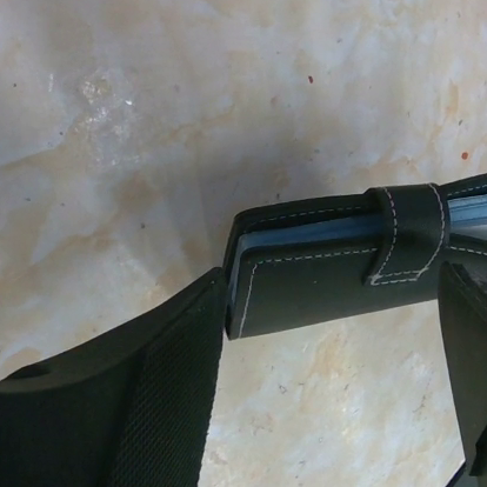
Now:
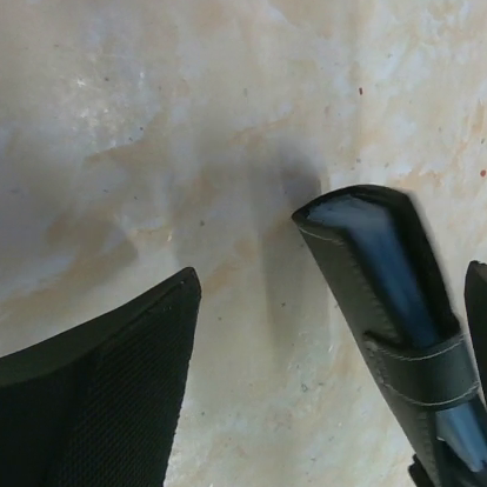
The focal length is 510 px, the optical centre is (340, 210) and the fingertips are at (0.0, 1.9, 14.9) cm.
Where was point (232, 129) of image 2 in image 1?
[166, 128]
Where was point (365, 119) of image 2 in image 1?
[319, 108]
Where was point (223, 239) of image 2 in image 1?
[169, 241]
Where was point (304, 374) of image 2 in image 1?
[280, 375]
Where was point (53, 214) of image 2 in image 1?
out of view
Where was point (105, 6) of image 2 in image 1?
[2, 10]
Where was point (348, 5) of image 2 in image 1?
out of view
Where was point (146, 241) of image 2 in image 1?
[81, 248]
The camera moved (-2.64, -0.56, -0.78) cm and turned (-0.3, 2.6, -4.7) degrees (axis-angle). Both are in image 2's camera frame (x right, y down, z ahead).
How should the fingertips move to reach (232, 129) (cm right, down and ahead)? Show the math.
In image 1: (166, 128)
Lens distortion: small
Without the rotation = (166, 128) rotated by (0.3, -2.6, 4.7) degrees = (147, 109)
Disparity in x = 147 - 232 = -85 px
Pixels from centre = 147 - 340 = -193 px
Depth = (focal length × move right - pixels from centre × move ahead) / disparity = (510 × (-2.64) - (-193) × (-0.78)) / (-85) = (-1346.4 - 150.54) / (-85) = -1496.94 / (-85) = 17.6 cm
Right of the camera = (x - centre x) × depth / focal length = (232 - 340) × 17.6 / 510 = -3.7 cm
Down from the camera = (y - centre y) × depth / focal length = (129 - 210) × 17.6 / 510 = -2.8 cm
Offset = (right, down, depth) - fingertips = (-3.7, -2.8, 17.6) - (0.0, 1.9, 14.9) = (-3.7, -4.7, 2.7) cm
Between the fingers? no
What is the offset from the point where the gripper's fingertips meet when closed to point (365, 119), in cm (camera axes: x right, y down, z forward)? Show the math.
In image 1: (319, 108)
Lens distortion: small
Without the rotation = (319, 108) rotated by (0.3, -2.6, 4.7) degrees = (304, 103)
Disparity in x = 304 - 365 = -61 px
Pixels from centre = 304 - 340 = -36 px
Depth = (focal length × move right - pixels from centre × move ahead) / disparity = (510 × (-2.64) - (-36) × (-0.78)) / (-61) = (-1346.4 - 28.08) / (-61) = -1374.48 / (-61) = 22.5 cm
Right of the camera = (x - centre x) × depth / focal length = (365 - 340) × 22.5 / 510 = 1.1 cm
Down from the camera = (y - centre y) × depth / focal length = (119 - 210) × 22.5 / 510 = -4.0 cm
Offset = (right, down, depth) - fingertips = (1.1, -4.0, 22.5) - (0.0, 1.9, 14.9) = (1.1, -5.9, 7.6) cm
Between the fingers? no
